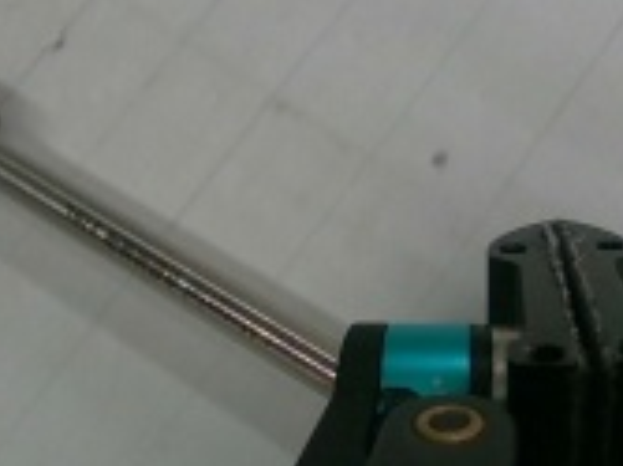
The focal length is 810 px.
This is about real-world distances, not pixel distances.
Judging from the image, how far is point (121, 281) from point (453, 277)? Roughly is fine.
about 5 cm

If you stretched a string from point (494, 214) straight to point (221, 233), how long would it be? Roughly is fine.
about 4 cm

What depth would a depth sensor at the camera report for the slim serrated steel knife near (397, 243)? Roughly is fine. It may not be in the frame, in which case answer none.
none

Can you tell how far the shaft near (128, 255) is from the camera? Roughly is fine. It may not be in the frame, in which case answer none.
about 13 cm

